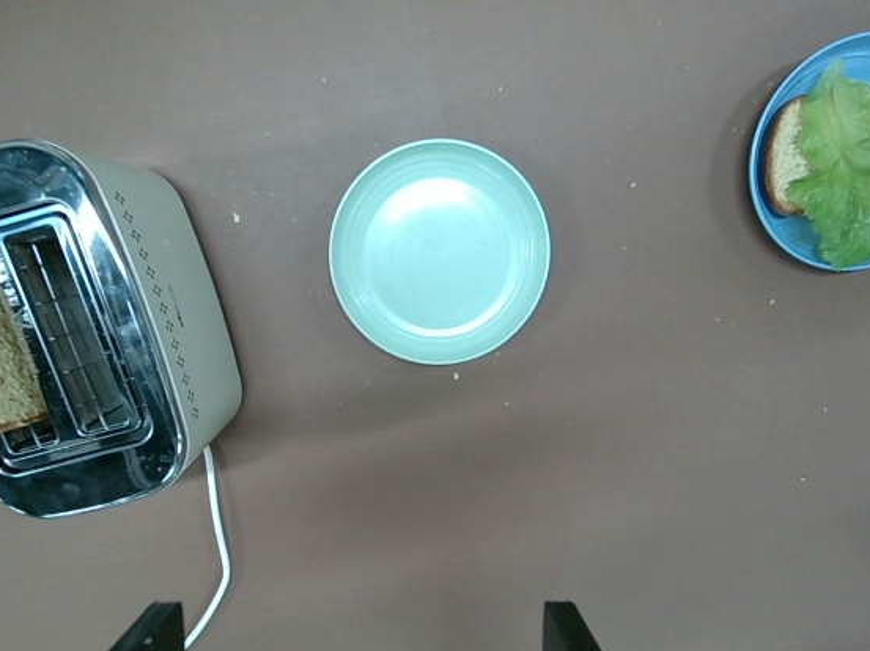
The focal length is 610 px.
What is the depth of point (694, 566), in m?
0.648
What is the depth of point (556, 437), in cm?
61.4
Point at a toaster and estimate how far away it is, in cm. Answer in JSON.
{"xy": [82, 236], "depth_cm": 38.8}
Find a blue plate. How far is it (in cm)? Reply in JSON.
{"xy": [439, 236], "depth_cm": 56.1}
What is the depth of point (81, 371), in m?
0.418
